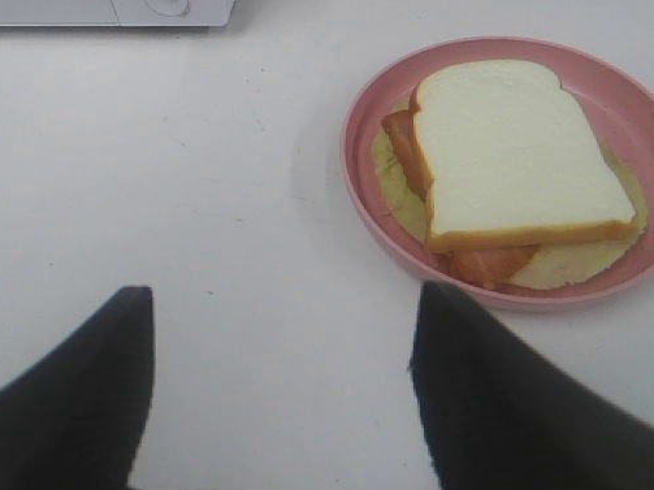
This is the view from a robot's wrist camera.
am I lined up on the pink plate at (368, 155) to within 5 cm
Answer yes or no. No
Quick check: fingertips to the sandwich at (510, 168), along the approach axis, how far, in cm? 24.2 cm or so.
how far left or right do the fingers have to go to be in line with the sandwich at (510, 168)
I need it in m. It comes to 0.134 m right.
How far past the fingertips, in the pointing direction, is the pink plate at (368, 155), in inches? 11.8 in or so.
